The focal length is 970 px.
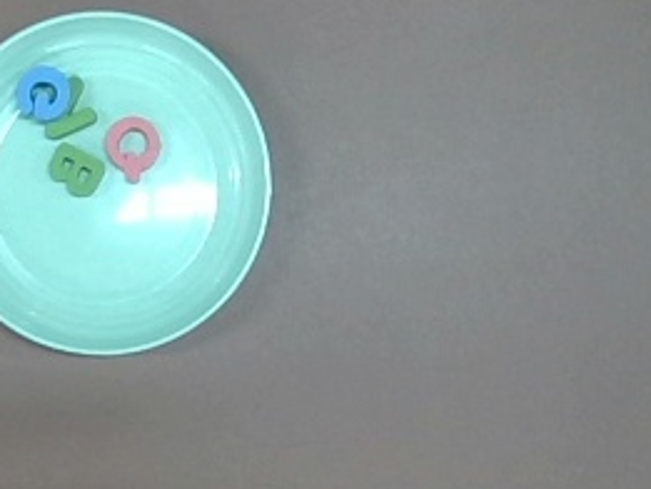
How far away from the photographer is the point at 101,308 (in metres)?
0.57

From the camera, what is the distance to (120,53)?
57.9cm

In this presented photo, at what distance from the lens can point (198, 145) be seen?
0.59 meters

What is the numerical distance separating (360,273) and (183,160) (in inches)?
5.02

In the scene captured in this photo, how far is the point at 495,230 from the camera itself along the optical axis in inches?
24.37

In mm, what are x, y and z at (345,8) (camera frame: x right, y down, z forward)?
(9, -139, 611)

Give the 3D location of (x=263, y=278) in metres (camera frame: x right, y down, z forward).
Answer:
(-0.039, 0.021, 0.597)

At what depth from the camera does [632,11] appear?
2.087ft

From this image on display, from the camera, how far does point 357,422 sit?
60.2 cm

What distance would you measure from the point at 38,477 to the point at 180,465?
0.293 feet

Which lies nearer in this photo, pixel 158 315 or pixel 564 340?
pixel 158 315

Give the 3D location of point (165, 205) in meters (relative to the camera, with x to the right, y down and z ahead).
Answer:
(-0.097, -0.023, 0.585)

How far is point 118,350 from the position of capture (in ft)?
1.85

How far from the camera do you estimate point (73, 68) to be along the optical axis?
1.891ft

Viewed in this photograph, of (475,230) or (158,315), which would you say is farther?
(475,230)

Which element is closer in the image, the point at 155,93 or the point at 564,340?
the point at 155,93

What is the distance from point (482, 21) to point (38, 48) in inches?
10.44

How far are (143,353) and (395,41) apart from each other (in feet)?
0.79

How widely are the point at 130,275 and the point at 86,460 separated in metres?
0.12

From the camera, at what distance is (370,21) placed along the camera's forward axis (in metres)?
0.61

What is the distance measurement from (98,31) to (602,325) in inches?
13.94
